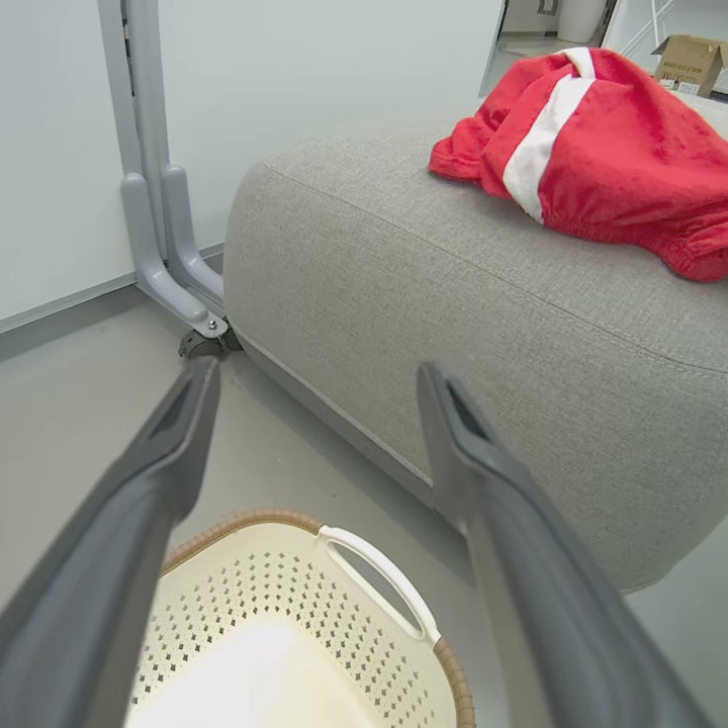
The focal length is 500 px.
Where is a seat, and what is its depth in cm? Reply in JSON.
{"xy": [464, 304], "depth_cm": 40.0}
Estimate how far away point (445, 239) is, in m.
0.422
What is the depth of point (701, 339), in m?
0.333
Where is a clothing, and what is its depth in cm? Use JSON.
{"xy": [627, 162], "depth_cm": 35.6}
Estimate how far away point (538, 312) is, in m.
0.370
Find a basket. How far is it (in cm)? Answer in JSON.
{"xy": [262, 598], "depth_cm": 46.0}
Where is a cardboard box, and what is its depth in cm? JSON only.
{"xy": [692, 63], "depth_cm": 258.1}
